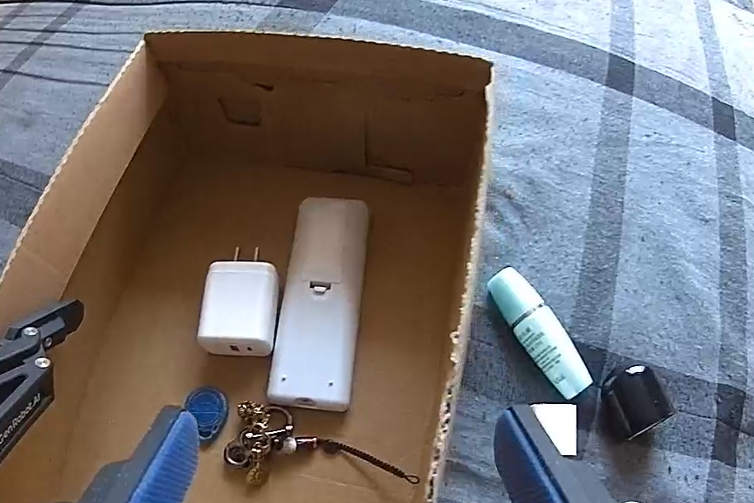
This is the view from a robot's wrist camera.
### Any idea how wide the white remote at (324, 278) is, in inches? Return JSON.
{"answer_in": 1.7}

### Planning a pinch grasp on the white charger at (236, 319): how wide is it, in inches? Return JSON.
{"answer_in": 1.8}

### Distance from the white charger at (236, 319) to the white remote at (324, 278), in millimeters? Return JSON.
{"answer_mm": 56}

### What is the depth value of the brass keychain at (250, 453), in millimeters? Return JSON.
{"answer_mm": 263}

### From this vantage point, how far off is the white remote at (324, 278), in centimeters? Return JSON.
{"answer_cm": 29.7}

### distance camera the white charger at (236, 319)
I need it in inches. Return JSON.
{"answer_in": 11.1}

